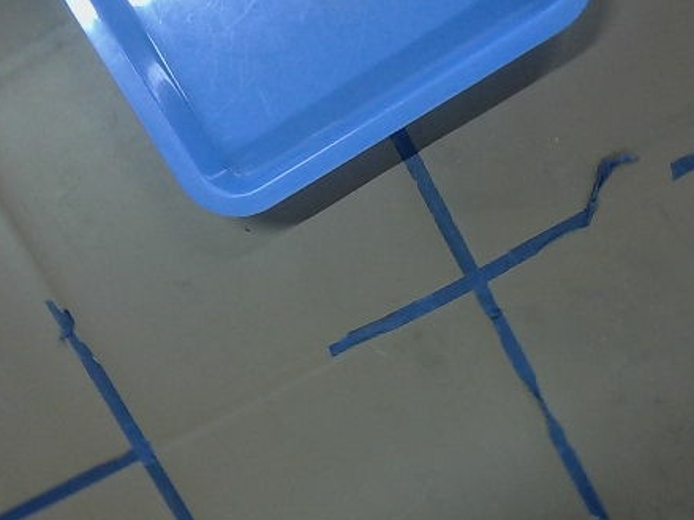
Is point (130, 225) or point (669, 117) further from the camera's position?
point (130, 225)

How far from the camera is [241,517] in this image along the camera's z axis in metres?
0.478

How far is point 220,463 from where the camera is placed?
1.561 ft

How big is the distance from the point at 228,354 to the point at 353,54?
0.654ft

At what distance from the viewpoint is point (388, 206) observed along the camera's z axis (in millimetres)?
451

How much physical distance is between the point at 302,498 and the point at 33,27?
1.089 ft

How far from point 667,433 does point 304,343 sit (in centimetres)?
23.7

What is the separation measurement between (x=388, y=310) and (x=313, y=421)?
0.282ft

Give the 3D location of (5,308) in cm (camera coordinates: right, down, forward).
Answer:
(-21.4, 3.1, 48.1)

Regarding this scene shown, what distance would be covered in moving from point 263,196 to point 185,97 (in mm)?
84

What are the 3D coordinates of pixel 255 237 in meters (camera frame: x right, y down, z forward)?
(-0.056, -0.013, 0.461)

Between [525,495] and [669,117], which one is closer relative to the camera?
[669,117]

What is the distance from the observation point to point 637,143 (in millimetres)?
432

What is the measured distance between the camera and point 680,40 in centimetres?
42.5

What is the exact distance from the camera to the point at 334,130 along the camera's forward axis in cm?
44.7

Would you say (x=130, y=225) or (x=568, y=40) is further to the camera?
(x=130, y=225)

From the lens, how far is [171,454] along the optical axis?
0.479 m

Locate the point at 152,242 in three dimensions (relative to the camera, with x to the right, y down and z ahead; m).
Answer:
(-0.119, -0.010, 0.468)

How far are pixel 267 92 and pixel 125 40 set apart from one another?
8.3 centimetres

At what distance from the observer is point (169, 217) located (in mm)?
465

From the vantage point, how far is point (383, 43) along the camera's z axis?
443mm
